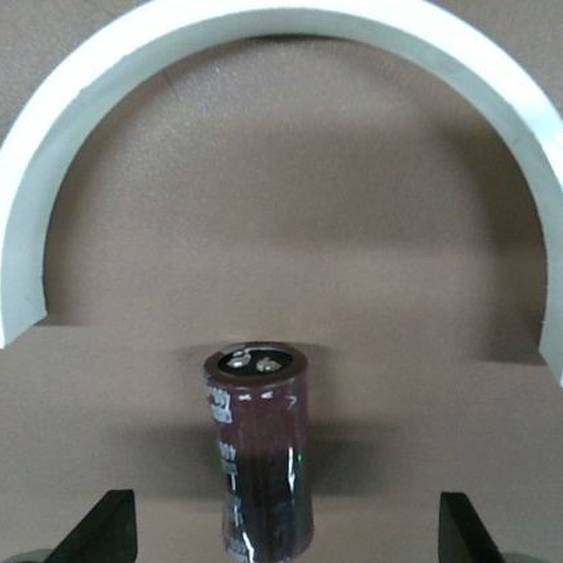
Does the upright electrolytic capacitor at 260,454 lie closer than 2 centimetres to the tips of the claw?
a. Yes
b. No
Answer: b.
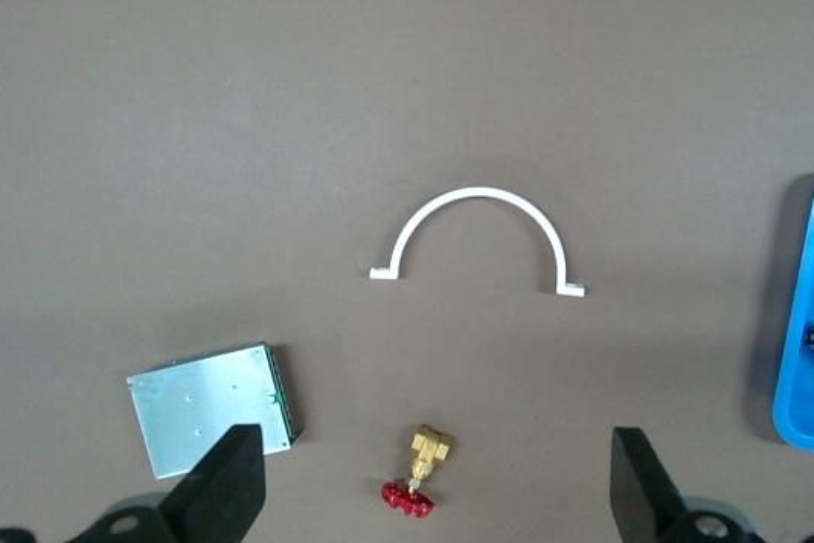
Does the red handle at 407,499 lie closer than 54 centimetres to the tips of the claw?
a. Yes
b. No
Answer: a.
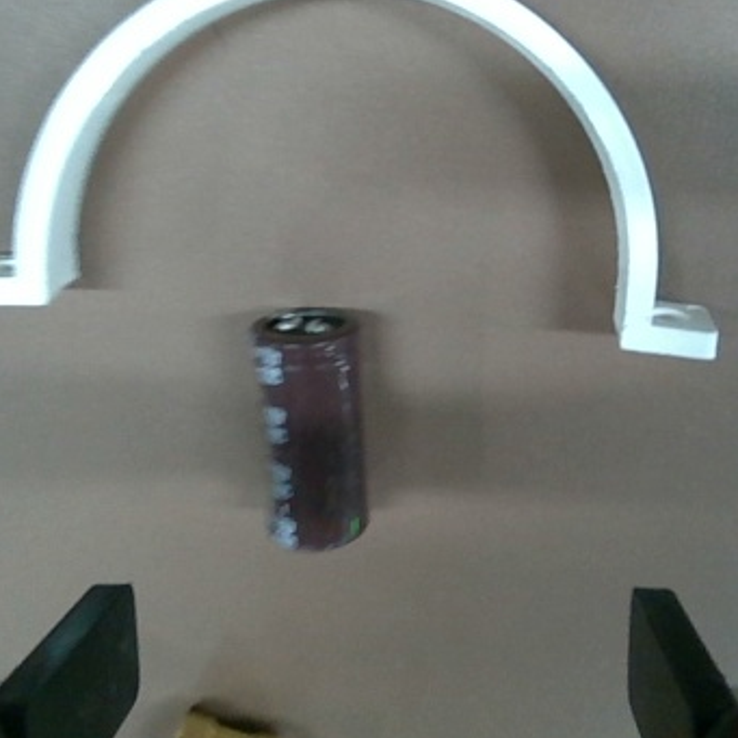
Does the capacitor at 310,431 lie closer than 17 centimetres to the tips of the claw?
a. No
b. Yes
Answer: b.
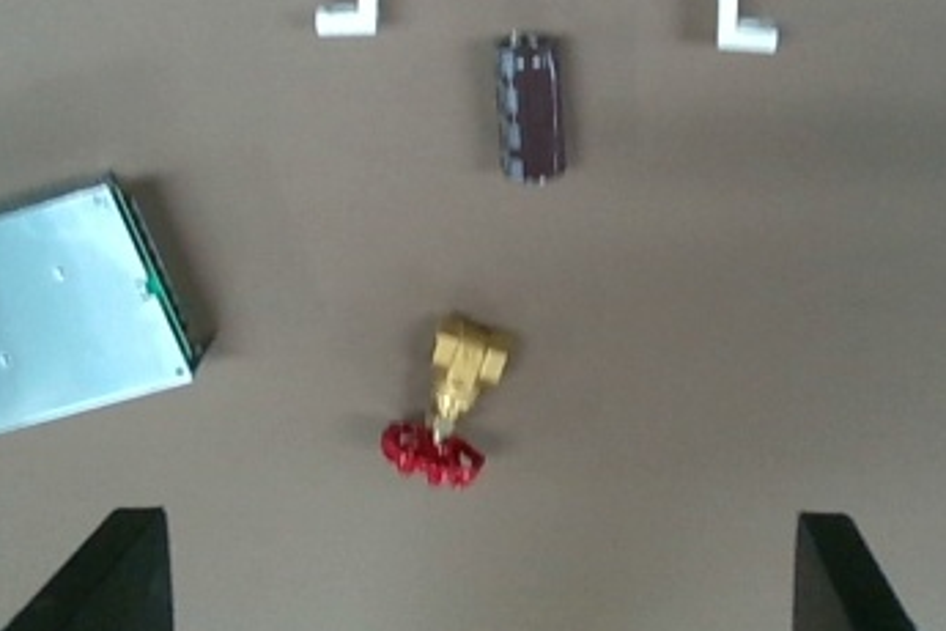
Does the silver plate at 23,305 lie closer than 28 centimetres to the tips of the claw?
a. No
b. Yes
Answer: a.
